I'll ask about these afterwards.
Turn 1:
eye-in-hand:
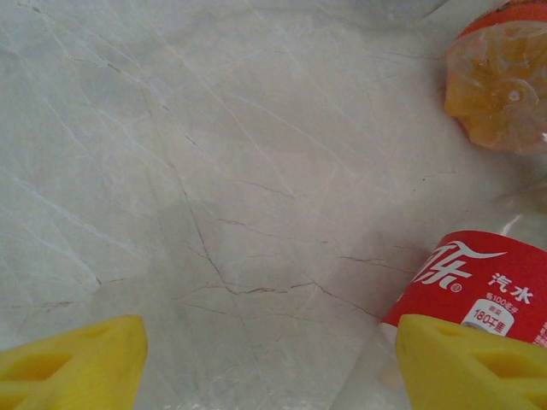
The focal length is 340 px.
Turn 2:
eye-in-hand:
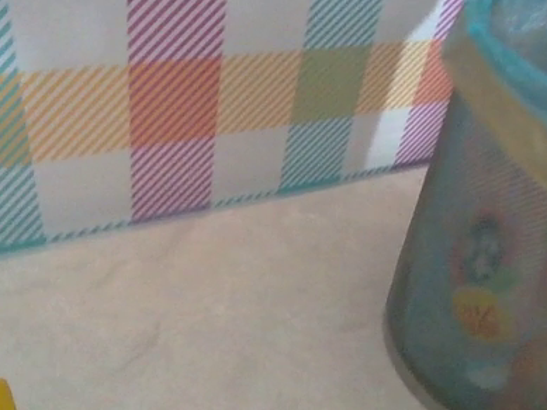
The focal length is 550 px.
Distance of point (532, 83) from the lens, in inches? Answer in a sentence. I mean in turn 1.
The estimated depth of point (532, 83) from the camera is 4.9 inches.
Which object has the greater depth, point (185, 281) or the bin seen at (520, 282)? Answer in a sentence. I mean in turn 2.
Looking at point (185, 281) and the bin seen at (520, 282), the one further back is point (185, 281).
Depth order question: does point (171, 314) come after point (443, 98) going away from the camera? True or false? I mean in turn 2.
False.
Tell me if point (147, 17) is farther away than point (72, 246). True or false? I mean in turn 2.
False.
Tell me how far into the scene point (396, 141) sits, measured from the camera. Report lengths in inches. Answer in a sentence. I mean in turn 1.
The camera is separated from point (396, 141) by 6.0 inches.
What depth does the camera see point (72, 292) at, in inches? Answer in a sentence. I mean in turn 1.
The picture puts point (72, 292) at a depth of 4.6 inches.
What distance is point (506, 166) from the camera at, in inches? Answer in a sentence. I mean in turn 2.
Point (506, 166) sits 12.4 inches from the camera.
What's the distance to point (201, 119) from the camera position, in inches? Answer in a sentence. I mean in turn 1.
The camera is separated from point (201, 119) by 5.2 inches.
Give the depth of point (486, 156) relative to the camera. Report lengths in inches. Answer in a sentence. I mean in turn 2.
Point (486, 156) appears at a camera distance of 13.0 inches.
